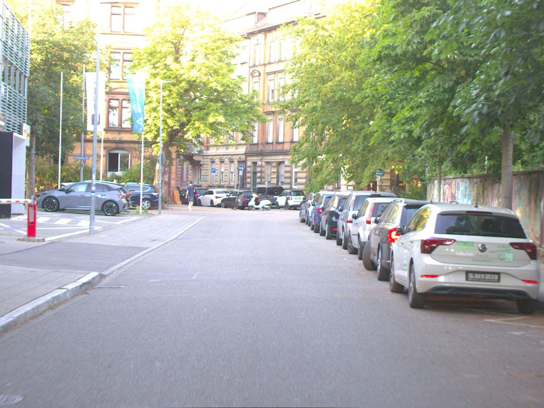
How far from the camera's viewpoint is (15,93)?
48.9 metres

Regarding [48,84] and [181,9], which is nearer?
[48,84]

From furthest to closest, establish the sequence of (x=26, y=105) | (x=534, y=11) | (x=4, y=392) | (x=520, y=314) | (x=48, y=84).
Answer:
(x=48, y=84) > (x=26, y=105) > (x=520, y=314) > (x=534, y=11) > (x=4, y=392)

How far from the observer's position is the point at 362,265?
23.3 meters

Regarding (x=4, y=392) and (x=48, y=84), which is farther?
(x=48, y=84)

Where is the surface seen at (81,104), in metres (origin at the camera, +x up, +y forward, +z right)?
(5.40, 63.18, -10.38)

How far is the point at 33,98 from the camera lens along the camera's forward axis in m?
55.3

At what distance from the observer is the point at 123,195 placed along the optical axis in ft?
180

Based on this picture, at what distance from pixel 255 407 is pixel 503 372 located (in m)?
2.91

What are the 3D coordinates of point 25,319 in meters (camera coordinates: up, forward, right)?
(-1.29, 13.10, -2.78)

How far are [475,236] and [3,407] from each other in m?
8.79

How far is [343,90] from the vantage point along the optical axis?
4814 cm

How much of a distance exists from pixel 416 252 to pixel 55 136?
159 feet

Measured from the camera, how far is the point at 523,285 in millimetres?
15250

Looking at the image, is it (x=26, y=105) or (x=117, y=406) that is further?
(x=26, y=105)

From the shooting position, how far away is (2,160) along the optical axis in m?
42.8

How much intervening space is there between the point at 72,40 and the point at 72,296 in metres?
46.2

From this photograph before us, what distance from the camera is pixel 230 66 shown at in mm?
73175

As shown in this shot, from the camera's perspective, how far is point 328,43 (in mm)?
52068

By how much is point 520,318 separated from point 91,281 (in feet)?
21.8

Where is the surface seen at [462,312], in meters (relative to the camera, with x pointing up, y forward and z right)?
(-1.41, 15.28, 2.50)

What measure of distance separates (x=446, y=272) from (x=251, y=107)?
60027mm

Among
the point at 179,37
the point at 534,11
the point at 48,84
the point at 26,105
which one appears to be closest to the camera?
the point at 534,11
